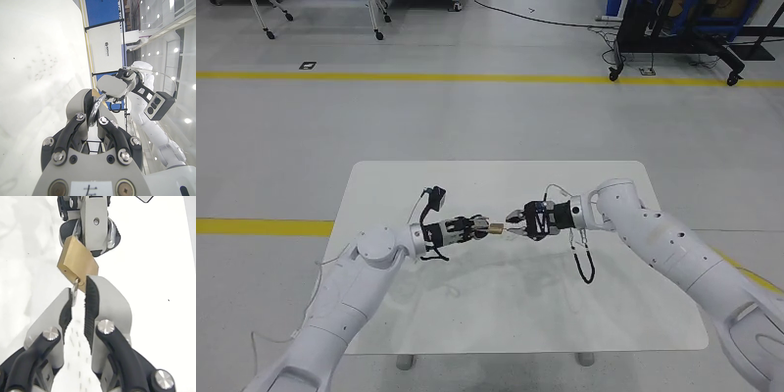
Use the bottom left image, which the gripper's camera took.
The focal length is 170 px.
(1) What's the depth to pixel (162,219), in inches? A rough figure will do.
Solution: 18 in
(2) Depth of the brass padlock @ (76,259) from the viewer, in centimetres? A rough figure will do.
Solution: 14 cm
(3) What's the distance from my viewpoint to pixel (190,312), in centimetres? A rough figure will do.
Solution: 40 cm
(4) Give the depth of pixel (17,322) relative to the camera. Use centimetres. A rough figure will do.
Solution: 24 cm
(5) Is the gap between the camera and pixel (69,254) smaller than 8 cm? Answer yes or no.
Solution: no
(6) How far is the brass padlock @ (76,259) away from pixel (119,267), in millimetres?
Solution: 223 mm
